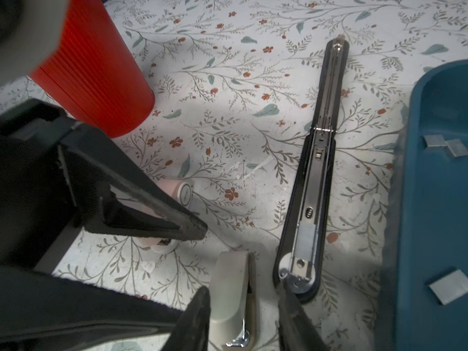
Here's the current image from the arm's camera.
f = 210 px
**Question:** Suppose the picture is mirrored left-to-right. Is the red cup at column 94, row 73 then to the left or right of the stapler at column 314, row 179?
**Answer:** right

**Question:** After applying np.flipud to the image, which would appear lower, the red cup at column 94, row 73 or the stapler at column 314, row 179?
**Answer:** the red cup

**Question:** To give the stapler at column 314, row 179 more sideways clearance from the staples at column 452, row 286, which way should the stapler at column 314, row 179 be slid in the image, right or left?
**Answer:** left

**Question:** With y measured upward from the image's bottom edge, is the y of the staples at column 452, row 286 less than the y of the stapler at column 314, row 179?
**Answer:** yes

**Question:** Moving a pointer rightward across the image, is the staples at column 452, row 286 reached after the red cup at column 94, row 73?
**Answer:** yes

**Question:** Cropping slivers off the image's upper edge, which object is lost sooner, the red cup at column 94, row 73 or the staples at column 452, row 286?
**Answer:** the red cup

